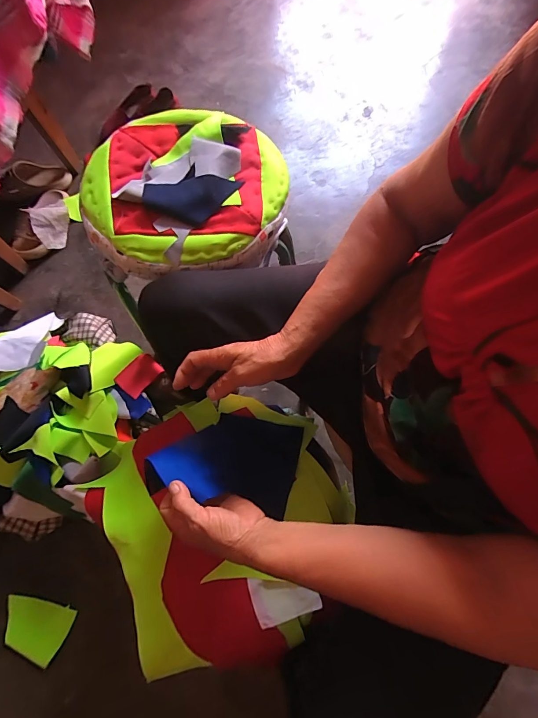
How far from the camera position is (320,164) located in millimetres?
1071

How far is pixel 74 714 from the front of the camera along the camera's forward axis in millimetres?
661

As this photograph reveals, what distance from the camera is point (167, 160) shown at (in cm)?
50.1

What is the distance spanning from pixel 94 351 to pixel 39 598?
20.29 inches

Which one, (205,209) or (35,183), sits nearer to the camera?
(205,209)

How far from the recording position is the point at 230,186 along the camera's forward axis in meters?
0.482

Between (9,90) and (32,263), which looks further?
(32,263)

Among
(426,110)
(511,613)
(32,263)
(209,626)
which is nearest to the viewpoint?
(511,613)

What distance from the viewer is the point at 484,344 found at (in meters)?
0.244

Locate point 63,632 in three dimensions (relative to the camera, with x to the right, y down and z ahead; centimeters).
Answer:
(-40.4, 53.4, 70.4)

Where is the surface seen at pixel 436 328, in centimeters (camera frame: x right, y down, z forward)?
(13.5, -2.6, 28.5)

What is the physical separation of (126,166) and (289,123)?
0.818 metres

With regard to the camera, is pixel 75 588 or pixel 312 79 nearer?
pixel 75 588

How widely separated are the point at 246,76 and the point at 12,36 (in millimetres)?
847

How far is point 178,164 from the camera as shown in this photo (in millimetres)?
490

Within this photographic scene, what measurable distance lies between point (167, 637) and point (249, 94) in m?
1.502

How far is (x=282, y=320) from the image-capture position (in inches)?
17.14

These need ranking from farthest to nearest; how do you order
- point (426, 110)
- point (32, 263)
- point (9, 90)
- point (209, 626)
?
point (426, 110) > point (32, 263) > point (9, 90) > point (209, 626)

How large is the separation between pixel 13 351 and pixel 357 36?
1538mm

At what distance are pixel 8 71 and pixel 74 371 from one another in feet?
1.906

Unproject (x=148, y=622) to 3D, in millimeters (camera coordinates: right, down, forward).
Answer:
(-154, 335, 460)

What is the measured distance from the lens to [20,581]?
739mm

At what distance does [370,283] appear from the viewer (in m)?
0.388
